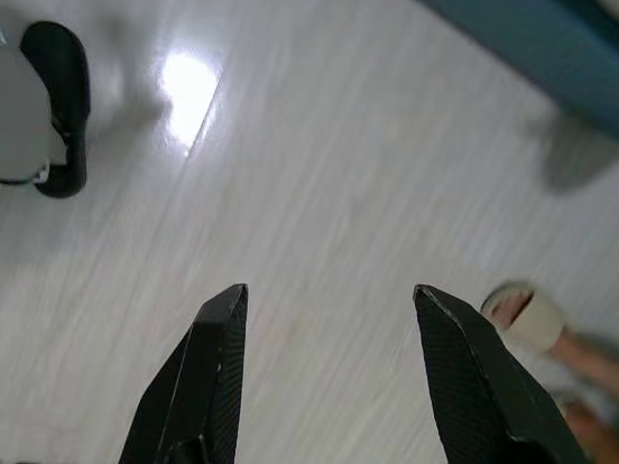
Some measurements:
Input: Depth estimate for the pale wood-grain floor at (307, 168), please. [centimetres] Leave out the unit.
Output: 62.0
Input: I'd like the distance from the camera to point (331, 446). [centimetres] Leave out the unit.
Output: 78.7
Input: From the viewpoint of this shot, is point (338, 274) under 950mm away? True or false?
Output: true
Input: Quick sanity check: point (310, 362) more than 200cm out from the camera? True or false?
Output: false
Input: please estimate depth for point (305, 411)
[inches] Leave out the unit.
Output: 29.4
